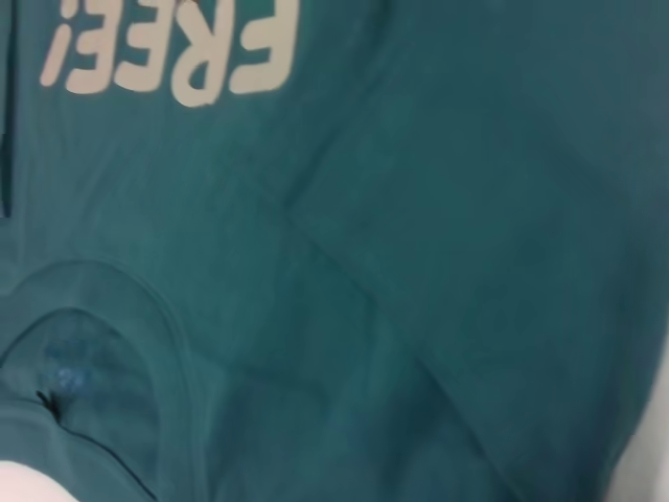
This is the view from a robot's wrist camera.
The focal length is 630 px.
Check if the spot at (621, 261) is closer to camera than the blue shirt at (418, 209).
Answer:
yep
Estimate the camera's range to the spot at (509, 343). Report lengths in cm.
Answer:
Close to 19.9 centimetres.
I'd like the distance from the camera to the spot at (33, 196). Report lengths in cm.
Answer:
It's about 34.3 centimetres away.
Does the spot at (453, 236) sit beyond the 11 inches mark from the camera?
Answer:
nope
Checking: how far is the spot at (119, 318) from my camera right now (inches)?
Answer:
Somewhere near 11.6 inches.
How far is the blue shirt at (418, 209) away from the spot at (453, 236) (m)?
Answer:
Somewhere around 0.017 metres.
